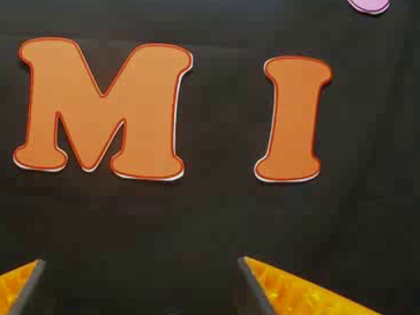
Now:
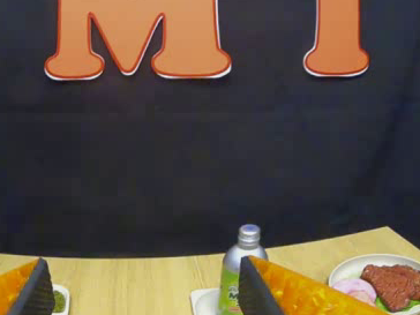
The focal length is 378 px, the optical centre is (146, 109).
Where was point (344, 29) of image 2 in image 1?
[298, 138]
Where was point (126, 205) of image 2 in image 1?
[78, 281]
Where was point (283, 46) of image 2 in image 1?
[235, 154]
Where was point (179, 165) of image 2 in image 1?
[128, 251]
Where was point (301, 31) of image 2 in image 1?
[255, 140]
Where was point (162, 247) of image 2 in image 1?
out of view
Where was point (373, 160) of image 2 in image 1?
[316, 254]
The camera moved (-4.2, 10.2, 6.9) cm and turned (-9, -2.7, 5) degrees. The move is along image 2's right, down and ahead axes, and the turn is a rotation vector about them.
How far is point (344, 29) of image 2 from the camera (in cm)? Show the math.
Same point in image 1: (298, 138)
Lens distortion: too large to triangulate
Depth: about 69.1 cm
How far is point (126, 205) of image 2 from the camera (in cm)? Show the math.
Same point in image 1: (78, 281)
Lens distortion: too large to triangulate
Depth: about 78.3 cm
